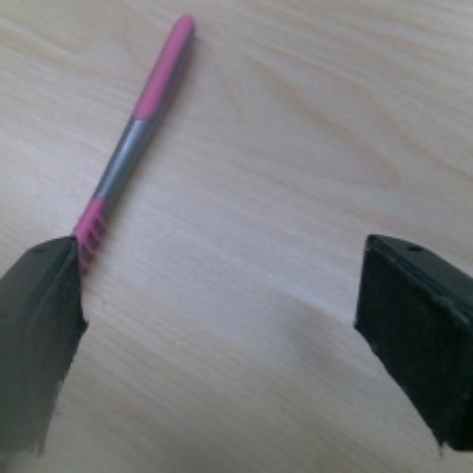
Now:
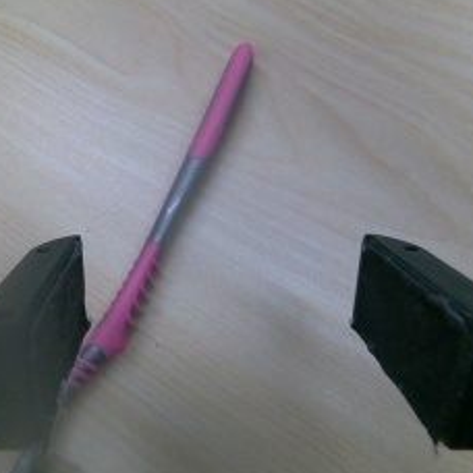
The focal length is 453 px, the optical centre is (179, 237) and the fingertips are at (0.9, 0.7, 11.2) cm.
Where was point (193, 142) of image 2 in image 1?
[137, 104]
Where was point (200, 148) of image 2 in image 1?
[143, 108]
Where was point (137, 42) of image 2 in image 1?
[88, 24]
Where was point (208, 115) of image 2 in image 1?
[151, 79]
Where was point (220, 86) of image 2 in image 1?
[162, 54]
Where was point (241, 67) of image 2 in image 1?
[182, 36]
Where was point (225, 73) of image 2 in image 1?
[166, 43]
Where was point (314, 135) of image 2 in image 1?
[258, 98]
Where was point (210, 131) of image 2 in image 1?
[153, 94]
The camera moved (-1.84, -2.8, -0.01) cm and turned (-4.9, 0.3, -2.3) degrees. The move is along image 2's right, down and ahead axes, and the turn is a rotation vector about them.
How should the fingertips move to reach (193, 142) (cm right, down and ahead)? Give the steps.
Same point in image 1: (137, 104)
Lens distortion: small
Without the rotation = (137, 104) rotated by (4.9, -0.3, 2.3) degrees = (140, 59)
Disparity in y = 59 - 142 = -83 px
Pixels from centre = 59 - 237 = -178 px
Depth = (focal length × move down - pixels from centre × move ahead) / disparity = (453 × (-2.8) - (-178) × (-0.01)) / (-83) = (-1268.4 - 1.78) / (-83) = -1270.18 / (-83) = 15.3 cm
Right of the camera = (x - centre x) × depth / focal length = (193 - 179) × 15.3 / 453 = 0.5 cm
Down from the camera = (y - centre y) × depth / focal length = (142 - 237) × 15.3 / 453 = -3.2 cm
Offset = (right, down, depth) - fingertips = (0.5, -3.2, 15.3) - (0.9, 0.7, 11.2) = (-0.4, -3.9, 4.1) cm
Between the fingers? no
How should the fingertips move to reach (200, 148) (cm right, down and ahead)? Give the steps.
Same point in image 1: (143, 108)
Lens distortion: small
Without the rotation = (143, 108) rotated by (4.9, -0.3, 2.3) degrees = (146, 63)
Disparity in y = 63 - 148 = -85 px
Pixels from centre = 63 - 237 = -174 px
Depth = (focal length × move down - pixels from centre × move ahead) / disparity = (453 × (-2.8) - (-174) × (-0.01)) / (-85) = (-1268.4 - 1.74) / (-85) = -1270.14 / (-85) = 14.9 cm
Right of the camera = (x - centre x) × depth / focal length = (200 - 179) × 14.9 / 453 = 0.7 cm
Down from the camera = (y - centre y) × depth / focal length = (148 - 237) × 14.9 / 453 = -2.9 cm
Offset = (right, down, depth) - fingertips = (0.7, -2.9, 14.9) - (0.9, 0.7, 11.2) = (-0.2, -3.6, 3.7) cm
Between the fingers? no
